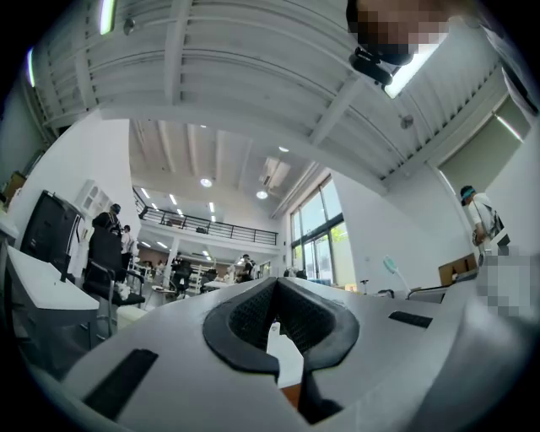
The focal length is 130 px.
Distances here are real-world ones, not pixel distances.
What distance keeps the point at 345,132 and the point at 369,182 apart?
1016 millimetres

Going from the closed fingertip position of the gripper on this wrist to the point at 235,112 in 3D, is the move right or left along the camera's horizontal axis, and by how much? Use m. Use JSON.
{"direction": "left", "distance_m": 0.437}

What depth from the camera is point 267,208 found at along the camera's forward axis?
23.951 ft

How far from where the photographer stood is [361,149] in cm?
162.7

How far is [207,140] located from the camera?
15.159ft

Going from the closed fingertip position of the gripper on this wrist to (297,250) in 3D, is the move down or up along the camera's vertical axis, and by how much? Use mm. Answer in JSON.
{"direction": "down", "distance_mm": 1564}

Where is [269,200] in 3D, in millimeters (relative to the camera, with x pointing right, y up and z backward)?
(-190, 832, -7465)

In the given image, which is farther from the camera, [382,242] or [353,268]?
[353,268]

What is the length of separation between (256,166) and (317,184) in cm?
287.0

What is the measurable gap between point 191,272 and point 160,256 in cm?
494.9

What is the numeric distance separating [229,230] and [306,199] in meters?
4.028

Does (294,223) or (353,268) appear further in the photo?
(294,223)

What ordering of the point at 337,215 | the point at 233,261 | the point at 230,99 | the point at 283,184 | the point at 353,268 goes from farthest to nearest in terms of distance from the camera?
1. the point at 233,261
2. the point at 283,184
3. the point at 337,215
4. the point at 353,268
5. the point at 230,99

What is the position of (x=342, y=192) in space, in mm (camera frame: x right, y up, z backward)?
(1946, 611, -3307)

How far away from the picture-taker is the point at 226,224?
611.2cm

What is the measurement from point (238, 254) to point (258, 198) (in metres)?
3.294

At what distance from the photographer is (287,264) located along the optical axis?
5.505 m

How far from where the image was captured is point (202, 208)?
6484mm

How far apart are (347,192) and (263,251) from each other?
4.616m

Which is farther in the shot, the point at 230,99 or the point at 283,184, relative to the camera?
the point at 283,184

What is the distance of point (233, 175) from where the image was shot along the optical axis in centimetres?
625.7

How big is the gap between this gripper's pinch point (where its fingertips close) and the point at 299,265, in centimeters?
551.8

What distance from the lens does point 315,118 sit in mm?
1344

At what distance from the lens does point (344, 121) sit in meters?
1.306

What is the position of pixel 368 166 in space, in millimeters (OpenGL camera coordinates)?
(1700, 854, -1887)

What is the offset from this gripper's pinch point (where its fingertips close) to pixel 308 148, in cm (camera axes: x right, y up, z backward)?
(44.1, 89.5, -136.8)

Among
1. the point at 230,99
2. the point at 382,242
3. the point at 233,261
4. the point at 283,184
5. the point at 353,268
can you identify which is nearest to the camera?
the point at 230,99
